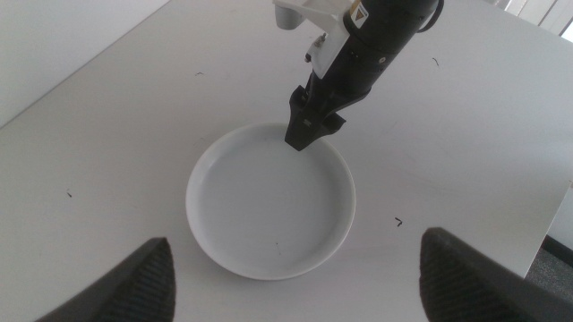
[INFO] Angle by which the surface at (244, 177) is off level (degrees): 1
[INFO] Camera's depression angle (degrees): 59
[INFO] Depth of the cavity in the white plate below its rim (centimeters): 1.9
